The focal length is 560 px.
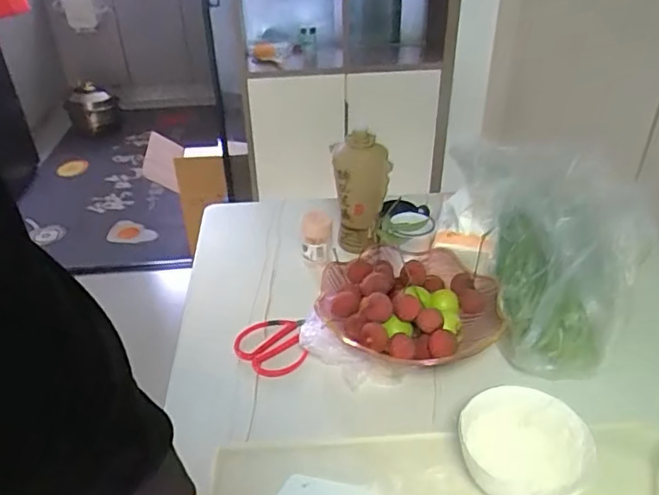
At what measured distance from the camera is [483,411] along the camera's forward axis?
0.60 metres

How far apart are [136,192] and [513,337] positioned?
2.02 metres

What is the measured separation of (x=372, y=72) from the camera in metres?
1.46

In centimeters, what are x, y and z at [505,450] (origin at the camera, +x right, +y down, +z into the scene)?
(18.8, 21.7, 59.8)

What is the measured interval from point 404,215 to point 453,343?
0.28m

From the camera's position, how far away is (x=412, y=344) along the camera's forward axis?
690 mm

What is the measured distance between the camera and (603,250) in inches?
26.81

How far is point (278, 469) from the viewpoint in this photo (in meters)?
0.61

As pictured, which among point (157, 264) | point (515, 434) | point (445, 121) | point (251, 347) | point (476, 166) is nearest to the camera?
point (515, 434)

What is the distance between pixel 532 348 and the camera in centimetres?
68.8

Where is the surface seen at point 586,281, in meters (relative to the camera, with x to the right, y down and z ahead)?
(0.317, 0.042, 0.692)

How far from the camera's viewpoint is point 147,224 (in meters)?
2.25

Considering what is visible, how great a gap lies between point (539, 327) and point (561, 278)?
0.226 feet

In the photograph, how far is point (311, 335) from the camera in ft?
2.35

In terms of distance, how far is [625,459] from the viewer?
0.60 metres

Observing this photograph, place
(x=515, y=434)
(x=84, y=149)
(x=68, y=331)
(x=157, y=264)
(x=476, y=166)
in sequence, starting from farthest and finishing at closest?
(x=84, y=149)
(x=157, y=264)
(x=476, y=166)
(x=515, y=434)
(x=68, y=331)

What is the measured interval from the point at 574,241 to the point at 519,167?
14.8 centimetres

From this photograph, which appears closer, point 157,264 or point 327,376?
point 327,376

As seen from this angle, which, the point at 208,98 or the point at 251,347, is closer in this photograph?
the point at 251,347

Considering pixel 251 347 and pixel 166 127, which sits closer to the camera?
pixel 251 347

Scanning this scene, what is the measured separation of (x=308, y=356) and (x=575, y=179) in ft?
1.42

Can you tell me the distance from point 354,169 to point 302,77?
0.70 metres

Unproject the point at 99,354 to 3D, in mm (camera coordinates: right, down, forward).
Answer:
(-121, 56, 296)
